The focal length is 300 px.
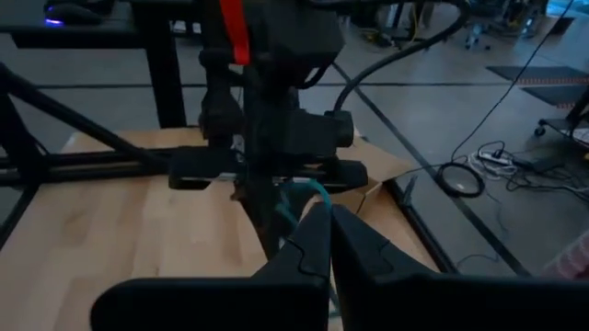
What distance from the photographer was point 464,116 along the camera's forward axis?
2678mm

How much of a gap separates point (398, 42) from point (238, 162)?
450.1 centimetres

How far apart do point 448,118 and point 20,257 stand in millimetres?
2845

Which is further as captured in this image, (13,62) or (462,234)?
(13,62)

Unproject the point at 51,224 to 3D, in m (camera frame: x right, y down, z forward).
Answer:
(-0.435, 0.102, 0.522)

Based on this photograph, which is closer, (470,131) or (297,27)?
(297,27)

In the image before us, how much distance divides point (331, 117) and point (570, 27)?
21.871ft

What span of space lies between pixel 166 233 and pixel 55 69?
9.665 ft

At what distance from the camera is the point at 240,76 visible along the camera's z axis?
0.294 metres

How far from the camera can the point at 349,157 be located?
2.269ft

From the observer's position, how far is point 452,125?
99.24 inches

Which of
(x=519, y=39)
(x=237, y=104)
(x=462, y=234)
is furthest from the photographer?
(x=519, y=39)

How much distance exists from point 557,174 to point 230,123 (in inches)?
97.48

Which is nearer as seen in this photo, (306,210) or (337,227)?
(337,227)

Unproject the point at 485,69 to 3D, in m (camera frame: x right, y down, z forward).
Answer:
(2.359, -1.228, 3.717)

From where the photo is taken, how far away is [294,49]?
21.9cm

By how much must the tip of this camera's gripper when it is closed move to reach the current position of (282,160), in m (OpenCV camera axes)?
(-0.022, -0.024, 0.139)

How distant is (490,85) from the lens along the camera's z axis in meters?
3.317

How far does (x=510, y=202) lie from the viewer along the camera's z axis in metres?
1.817

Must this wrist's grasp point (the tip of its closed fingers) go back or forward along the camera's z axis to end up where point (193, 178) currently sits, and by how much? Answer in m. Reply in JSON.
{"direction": "forward", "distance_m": 0.123}

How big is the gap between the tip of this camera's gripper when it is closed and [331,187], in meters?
0.210

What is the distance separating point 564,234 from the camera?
1.646 m

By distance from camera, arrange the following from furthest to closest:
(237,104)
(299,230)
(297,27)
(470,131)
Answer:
(470,131) → (237,104) → (297,27) → (299,230)

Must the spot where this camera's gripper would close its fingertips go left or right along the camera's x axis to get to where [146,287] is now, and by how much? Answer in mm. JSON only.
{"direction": "left", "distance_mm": 29}

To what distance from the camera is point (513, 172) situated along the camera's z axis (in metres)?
2.057

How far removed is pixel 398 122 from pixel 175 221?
2.238 m

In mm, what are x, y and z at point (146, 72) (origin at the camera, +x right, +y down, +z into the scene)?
(-1374, -867, 2708)
